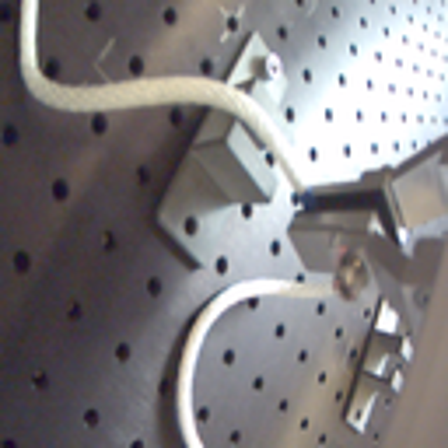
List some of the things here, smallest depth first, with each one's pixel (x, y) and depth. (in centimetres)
- white braided cable: [148, 92], 11.3 cm
- small silver metal bracket: [225, 166], 14.9 cm
- white braided cable: [253, 288], 17.3 cm
- small silver metal bracket: [372, 379], 23.5 cm

